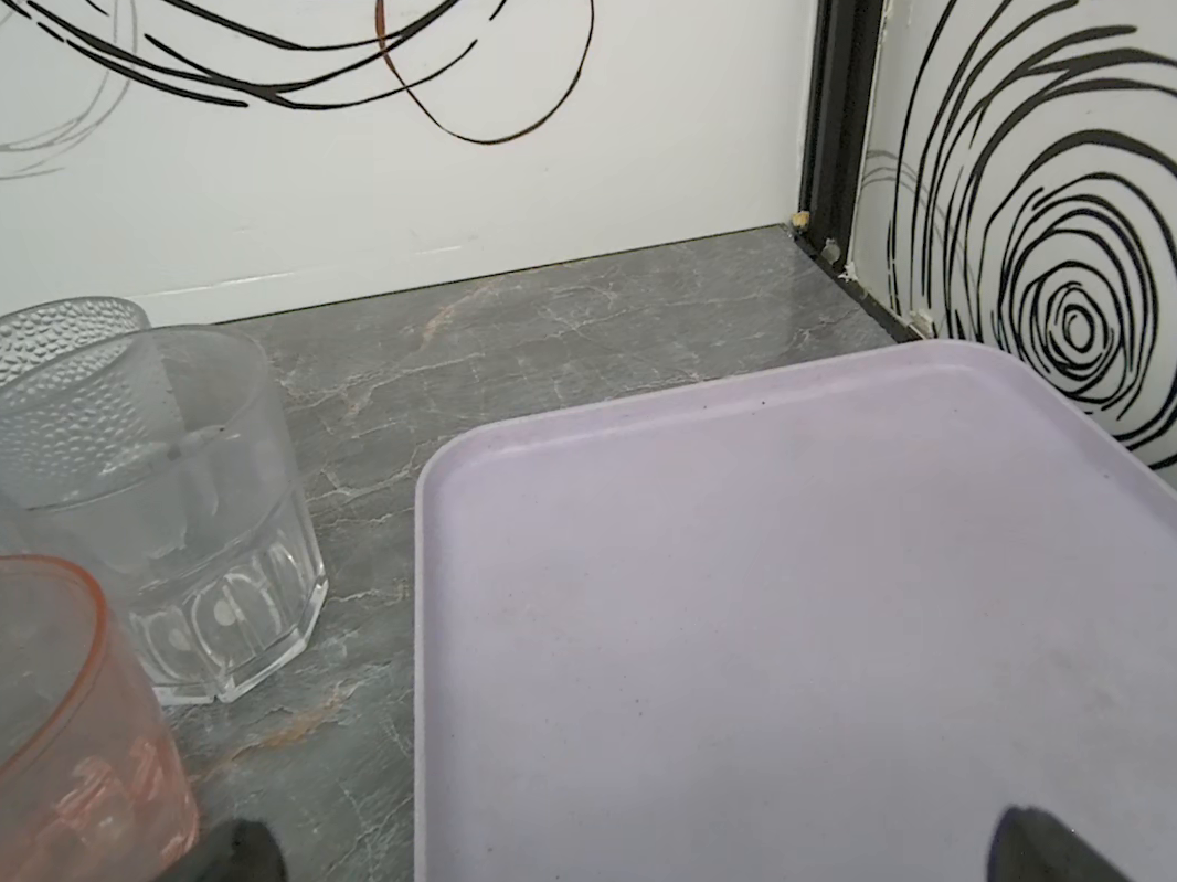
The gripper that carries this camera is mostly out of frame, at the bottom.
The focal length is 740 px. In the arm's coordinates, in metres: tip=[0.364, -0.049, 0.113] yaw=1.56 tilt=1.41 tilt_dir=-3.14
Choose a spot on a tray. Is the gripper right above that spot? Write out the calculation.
Tray: at (858, 573)
Where the gripper would land: below the picture
Offset right in the picture ≈ 0.077 m
Offset up in the picture ≈ 0.140 m
Picture right, in the arm's axes = (cos(yaw), sin(yaw)) = (cos(1.56), sin(1.56)) = (0.011, 1.000)
Picture up, in the arm's axes = (-sin(yaw), cos(yaw)) = (-1.000, 0.011)
Move = offset right × picture right + offset up × picture up = 0.077 × (0.011, 1.000) + 0.140 × (-1.000, 0.011) = (-0.139, 0.079) m
Target = tip + move = (0.364, -0.049) + (-0.139, 0.079) = (0.225, 0.030) m
Distance to move = √((-0.139)² + 0.079²) = 0.160 m
Lined up (within 0.02 m)? 0.160 ≥ 0.02, so no
